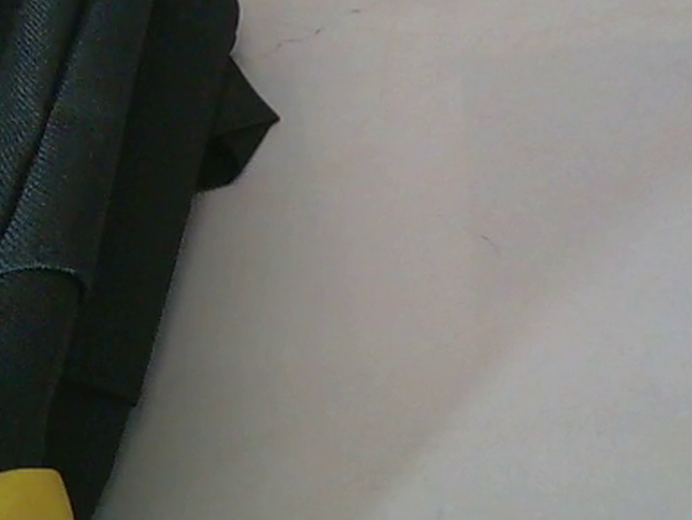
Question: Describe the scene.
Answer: A dark fabric item with folds and a small protruding flap runs along the left side, with a bit of something yellow in the bottom-left corner. The rest of the view is a plain, pale surface with a soft shadow across it and a few thin, dark marks.

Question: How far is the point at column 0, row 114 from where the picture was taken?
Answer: roughly 0.169 m

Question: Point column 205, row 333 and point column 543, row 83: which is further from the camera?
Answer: point column 543, row 83

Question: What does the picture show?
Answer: It shows a dark, folded fabric item at the left edge against a plain, pale surface, with a small yellow part in the bottom-left corner.

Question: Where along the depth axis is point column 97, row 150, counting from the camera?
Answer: roughly 0.160 m

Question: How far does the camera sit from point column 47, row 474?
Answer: roughly 0.095 m

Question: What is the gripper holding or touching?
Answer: Can't tell; no gripper is clearly visible

